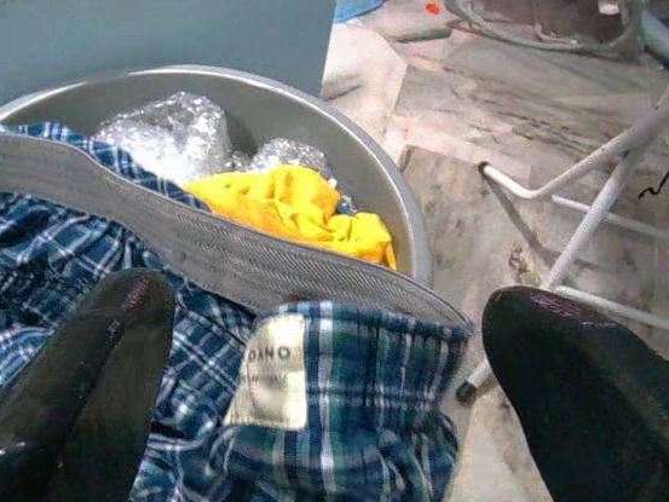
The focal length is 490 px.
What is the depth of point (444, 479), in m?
0.141
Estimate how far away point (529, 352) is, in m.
0.086
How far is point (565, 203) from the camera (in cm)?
110.2
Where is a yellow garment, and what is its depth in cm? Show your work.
Pixel: (289, 203)
Edge pixels: (208, 178), (386, 228)
Span in the image = sqrt((386 - 208)^2 + (228 - 178)^2) = 185 px
True span: about 12.4 cm
Depth = focal length * true span / span in the image = 490 * 12.4 / 185 = 32.8 cm
